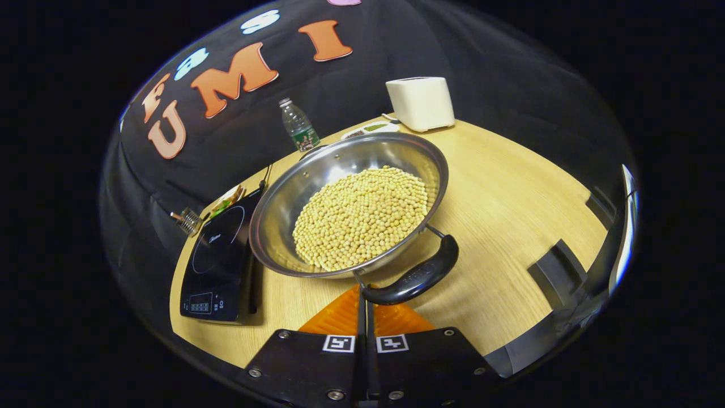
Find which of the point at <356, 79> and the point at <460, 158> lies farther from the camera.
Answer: point at <356, 79>
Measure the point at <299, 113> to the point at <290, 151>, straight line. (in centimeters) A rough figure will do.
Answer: 36
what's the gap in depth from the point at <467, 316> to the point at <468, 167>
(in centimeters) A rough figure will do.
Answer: 14
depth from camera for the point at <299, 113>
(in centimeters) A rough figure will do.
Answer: 35
